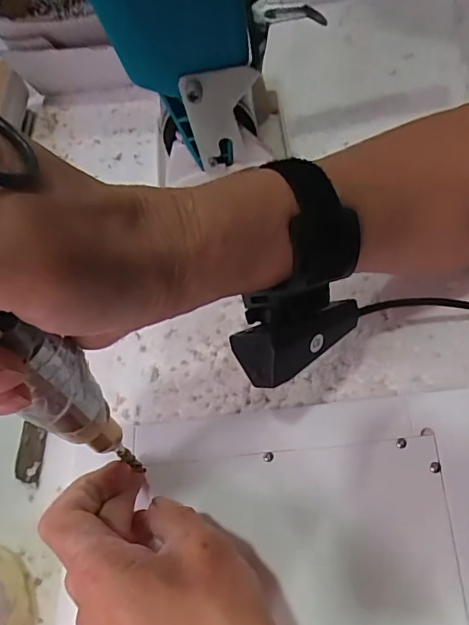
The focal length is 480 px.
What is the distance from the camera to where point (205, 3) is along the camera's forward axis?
1.012 feet

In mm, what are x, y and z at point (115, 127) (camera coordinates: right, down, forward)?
(-105, -163, 522)

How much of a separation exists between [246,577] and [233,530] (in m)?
0.070

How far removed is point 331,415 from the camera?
289 millimetres

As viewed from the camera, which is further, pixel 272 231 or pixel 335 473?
pixel 335 473

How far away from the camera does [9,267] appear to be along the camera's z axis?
4.69 inches

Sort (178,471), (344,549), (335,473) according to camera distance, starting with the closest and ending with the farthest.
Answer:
(344,549) → (335,473) → (178,471)

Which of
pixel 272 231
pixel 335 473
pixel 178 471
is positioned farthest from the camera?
pixel 178 471

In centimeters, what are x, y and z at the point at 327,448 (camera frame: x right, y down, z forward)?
(5.7, 8.5, 27.7)

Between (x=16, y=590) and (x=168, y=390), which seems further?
(x=168, y=390)

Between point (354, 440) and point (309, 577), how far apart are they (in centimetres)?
8.3

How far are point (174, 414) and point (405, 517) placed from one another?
167mm

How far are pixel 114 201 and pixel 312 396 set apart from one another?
7.73 inches

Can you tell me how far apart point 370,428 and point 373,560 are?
77mm

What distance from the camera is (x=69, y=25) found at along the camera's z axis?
485 millimetres

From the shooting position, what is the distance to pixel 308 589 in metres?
0.237

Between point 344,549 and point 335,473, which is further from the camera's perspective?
point 335,473

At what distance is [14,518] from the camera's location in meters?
0.327

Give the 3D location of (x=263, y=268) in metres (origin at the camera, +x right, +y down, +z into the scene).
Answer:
(0.014, -0.015, 0.209)

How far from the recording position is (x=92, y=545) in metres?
0.209

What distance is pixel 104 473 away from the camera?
25.9 cm

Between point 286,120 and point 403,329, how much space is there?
228 mm

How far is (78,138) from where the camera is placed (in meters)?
0.512
